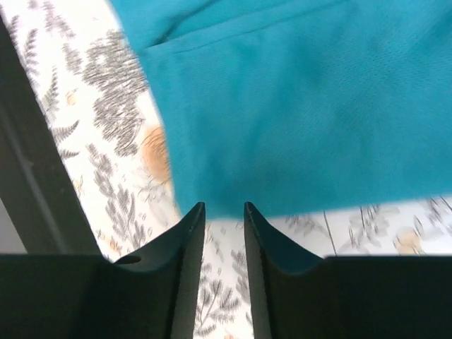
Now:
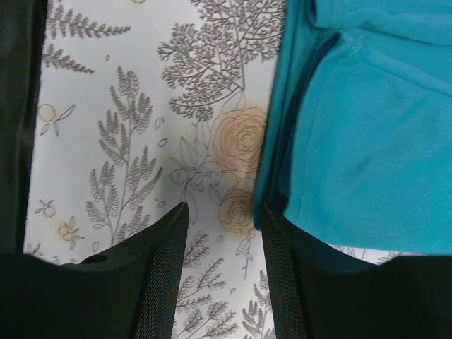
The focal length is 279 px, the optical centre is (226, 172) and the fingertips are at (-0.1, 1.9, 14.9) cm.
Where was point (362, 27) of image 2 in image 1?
[176, 23]
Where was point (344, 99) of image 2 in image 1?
[200, 87]
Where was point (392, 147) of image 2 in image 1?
[279, 102]
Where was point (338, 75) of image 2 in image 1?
[176, 79]
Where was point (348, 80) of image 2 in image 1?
[190, 75]
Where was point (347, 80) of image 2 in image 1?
[189, 75]
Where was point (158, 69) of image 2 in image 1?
[99, 135]
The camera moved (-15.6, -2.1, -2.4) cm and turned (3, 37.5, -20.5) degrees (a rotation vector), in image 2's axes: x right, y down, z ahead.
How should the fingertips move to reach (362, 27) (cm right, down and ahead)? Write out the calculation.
Match in image 1: (176, 23)
Lens distortion: small
With the camera's turn undone = (176, 23) rotated by (-3, -37.5, 20.5) degrees = (20, -54)
Parallax in x = 20 - 362 = -342 px
Pixels from centre = 20 - 226 = -206 px
Depth = (focal length * move right - pixels from centre * move ahead) / parallax = (279 * (-15.6) - (-206) * (-2.4)) / (-342) = (-4352.4 - 494.4) / (-342) = -4846.8 / (-342) = 14.2 cm
Right of the camera ~ 7.1 cm
Down from the camera ~ -7.5 cm
Offset = (right, down, depth) - fingertips = (7.1, -7.5, 14.2) - (-0.1, 1.9, 14.9) = (7.2, -9.4, -0.7) cm
Would the fingertips close on that exact spot? no
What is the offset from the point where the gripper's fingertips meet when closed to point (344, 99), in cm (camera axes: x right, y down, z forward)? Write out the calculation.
Match in image 1: (200, 87)
Lens distortion: small
With the camera's turn undone = (200, 87) rotated by (-3, -37.5, 20.5) degrees = (21, 37)
Parallax in x = 21 - 344 = -323 px
Pixels from centre = 21 - 226 = -205 px
Depth = (focal length * move right - pixels from centre * move ahead) / parallax = (279 * (-15.6) - (-205) * (-2.4)) / (-323) = (-4352.4 - 492) / (-323) = -4844.4 / (-323) = 15.0 cm
Right of the camera = (x - centre x) * depth / focal length = (344 - 226) * 15.0 / 279 = 6.3 cm
Down from the camera = (y - centre y) * depth / focal length = (99 - 172) * 15.0 / 279 = -3.9 cm
Offset = (right, down, depth) - fingertips = (6.3, -3.9, 15.0) - (-0.1, 1.9, 14.9) = (6.4, -5.8, 0.1) cm
Would the fingertips close on that exact spot? no
